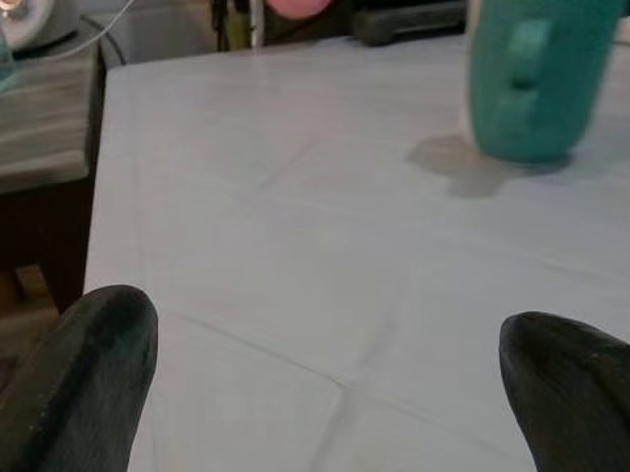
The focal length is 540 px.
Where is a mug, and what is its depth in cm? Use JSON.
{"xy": [538, 66], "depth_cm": 27.7}
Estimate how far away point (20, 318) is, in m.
0.918
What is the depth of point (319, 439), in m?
0.168
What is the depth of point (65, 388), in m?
0.065
